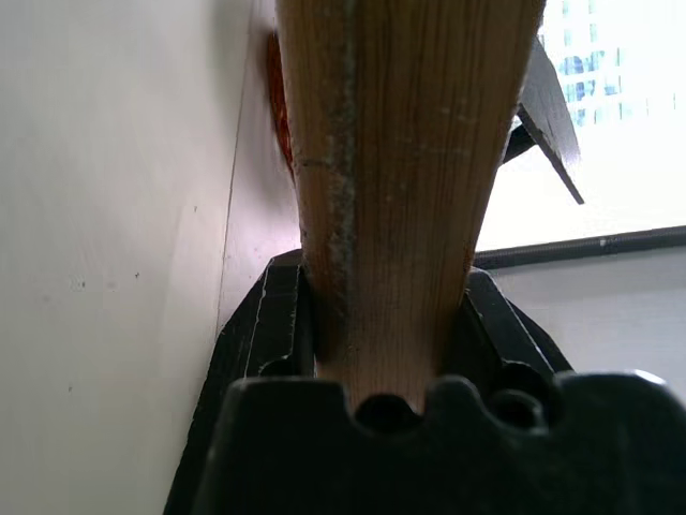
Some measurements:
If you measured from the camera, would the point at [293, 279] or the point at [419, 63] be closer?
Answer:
the point at [419, 63]
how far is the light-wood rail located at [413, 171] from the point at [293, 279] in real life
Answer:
about 3.3 cm
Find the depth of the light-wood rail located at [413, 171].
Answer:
about 6.5 cm
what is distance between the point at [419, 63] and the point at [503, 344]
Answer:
about 4.5 cm
